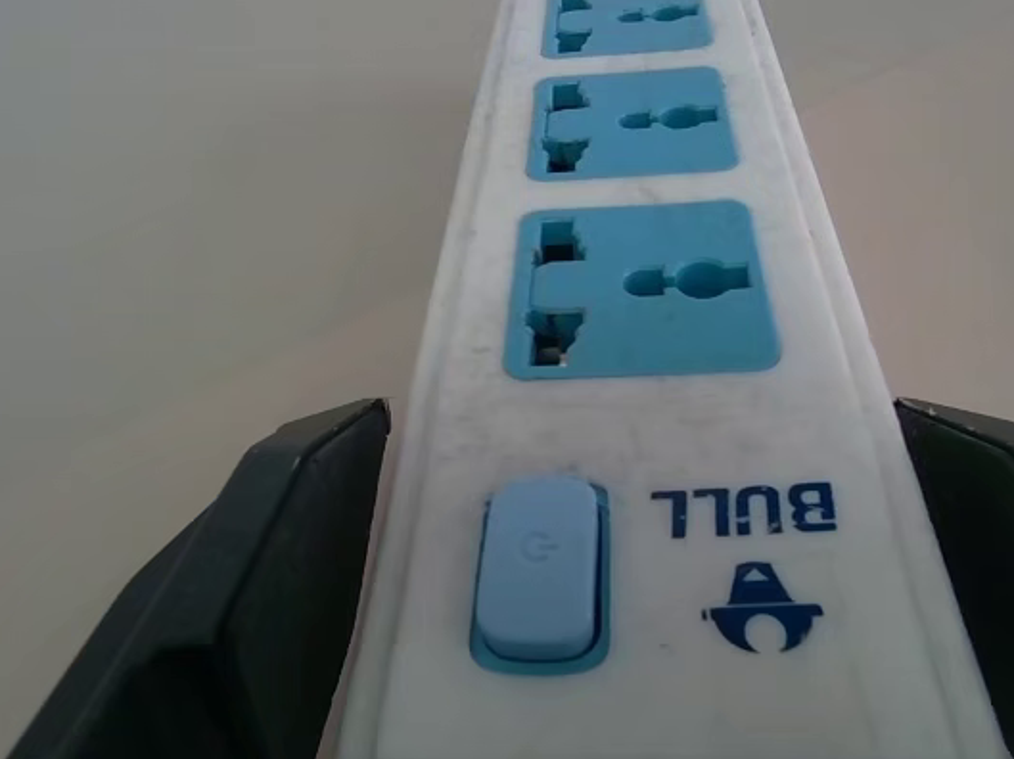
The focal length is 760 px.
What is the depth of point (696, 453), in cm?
7.6
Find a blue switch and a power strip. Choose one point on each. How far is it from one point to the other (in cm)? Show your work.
Blue switch: at (543, 577), depth ≈ 6.6 cm
Power strip: at (658, 579), depth ≈ 6.8 cm
Offset in the image plane ≈ 1.0 cm
Depth offset = 6.8 - 6.6 = 0.2 cm
Distance = √(offset in the image plane² + depth offset²) = √(1.0² + 0.2²) = 1.0 cm
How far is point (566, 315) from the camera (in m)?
0.09
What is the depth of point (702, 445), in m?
0.08
